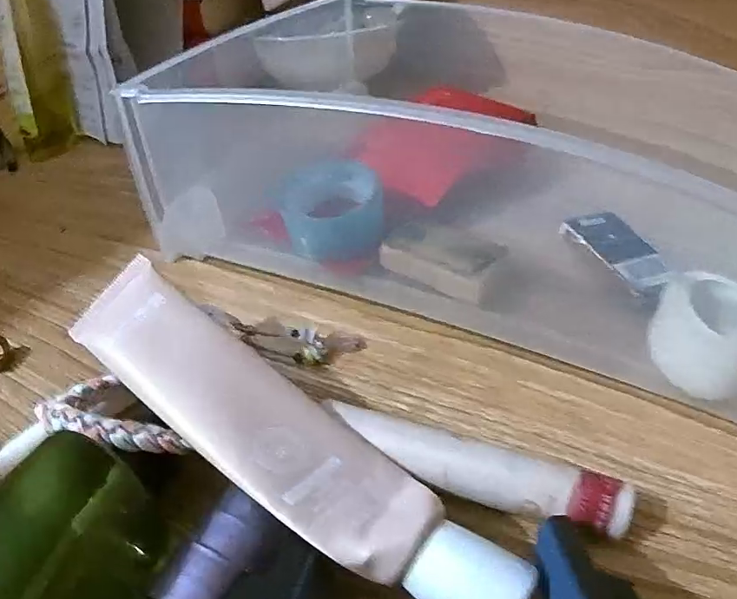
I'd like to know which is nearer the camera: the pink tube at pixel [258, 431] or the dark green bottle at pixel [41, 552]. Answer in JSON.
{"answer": "dark green bottle"}

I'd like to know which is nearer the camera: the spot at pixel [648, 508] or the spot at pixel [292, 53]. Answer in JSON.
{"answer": "spot at pixel [648, 508]"}

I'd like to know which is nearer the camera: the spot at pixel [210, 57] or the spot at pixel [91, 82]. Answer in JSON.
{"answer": "spot at pixel [210, 57]"}

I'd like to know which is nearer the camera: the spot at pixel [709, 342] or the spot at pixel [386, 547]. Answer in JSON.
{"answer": "spot at pixel [386, 547]"}

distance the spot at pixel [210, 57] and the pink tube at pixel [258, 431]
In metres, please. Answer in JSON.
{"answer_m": 0.158}

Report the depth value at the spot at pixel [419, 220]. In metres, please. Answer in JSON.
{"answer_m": 0.152}

